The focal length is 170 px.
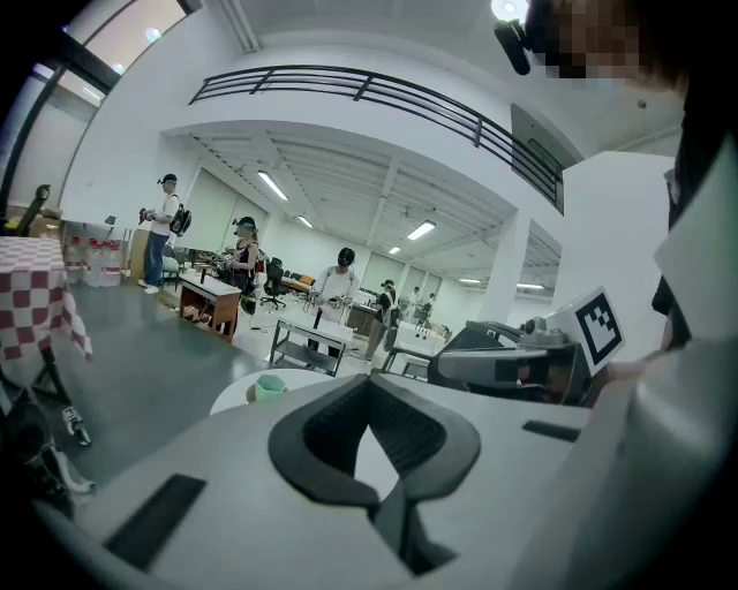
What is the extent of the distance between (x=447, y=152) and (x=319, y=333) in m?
2.16

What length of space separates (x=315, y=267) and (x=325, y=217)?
1.55 meters

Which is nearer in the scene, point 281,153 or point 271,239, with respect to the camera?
point 281,153

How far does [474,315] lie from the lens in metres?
5.04

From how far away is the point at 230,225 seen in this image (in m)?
3.93

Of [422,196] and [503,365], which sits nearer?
[503,365]

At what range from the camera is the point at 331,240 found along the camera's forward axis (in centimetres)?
508.4

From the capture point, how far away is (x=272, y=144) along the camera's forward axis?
6.409ft

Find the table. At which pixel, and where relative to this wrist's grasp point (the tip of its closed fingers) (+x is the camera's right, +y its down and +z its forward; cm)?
(234, 399), offset (-34.0, 21.6, 22.3)

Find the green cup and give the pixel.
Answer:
(270, 388)

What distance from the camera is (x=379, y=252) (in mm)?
5099

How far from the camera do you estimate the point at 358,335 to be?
13.177 feet

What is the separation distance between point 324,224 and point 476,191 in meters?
4.27

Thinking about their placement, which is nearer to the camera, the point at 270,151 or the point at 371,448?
the point at 371,448

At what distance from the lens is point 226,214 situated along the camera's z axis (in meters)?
3.65

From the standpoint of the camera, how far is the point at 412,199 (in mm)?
2693

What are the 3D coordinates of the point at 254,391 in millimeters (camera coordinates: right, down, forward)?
(-275, 242, 347)

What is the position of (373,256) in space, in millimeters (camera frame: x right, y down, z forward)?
(185, -1083, 5123)

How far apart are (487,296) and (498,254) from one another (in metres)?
0.53
